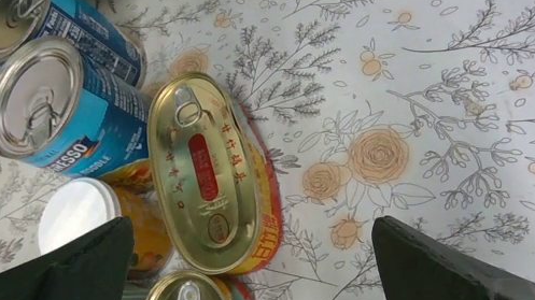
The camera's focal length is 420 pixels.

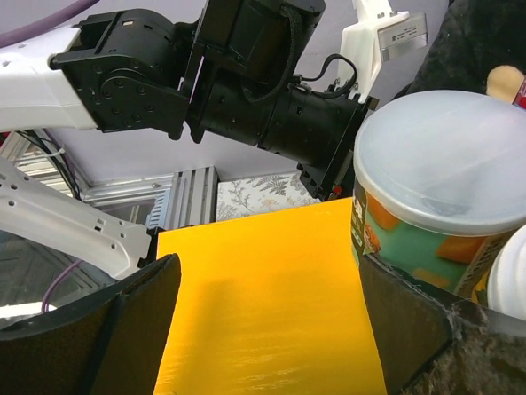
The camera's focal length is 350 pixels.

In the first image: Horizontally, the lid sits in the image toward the left.
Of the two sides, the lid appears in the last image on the right.
